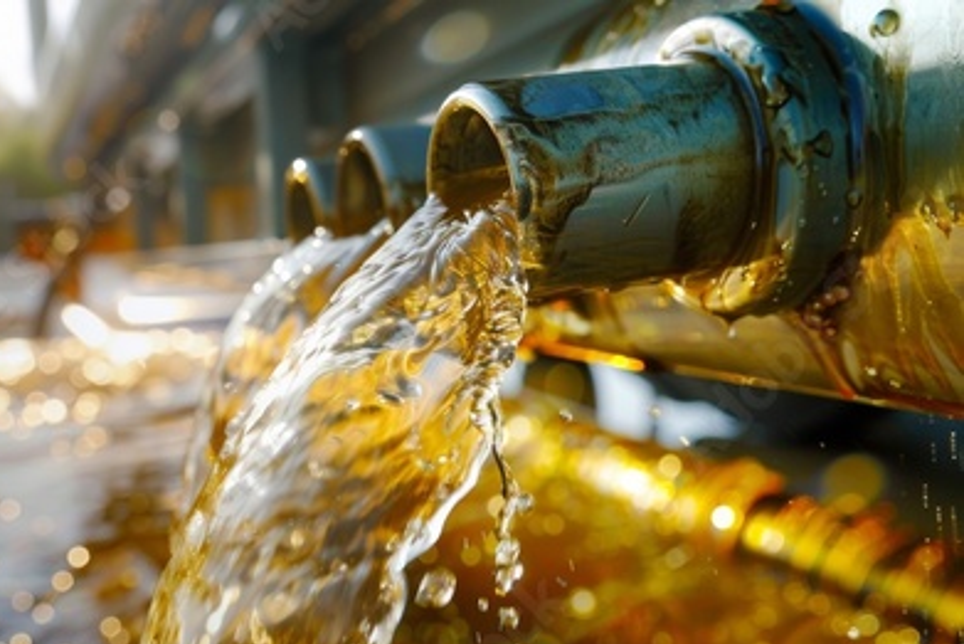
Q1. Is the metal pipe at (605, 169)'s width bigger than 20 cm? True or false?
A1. False

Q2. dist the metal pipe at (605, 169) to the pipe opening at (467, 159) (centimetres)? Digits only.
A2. 10

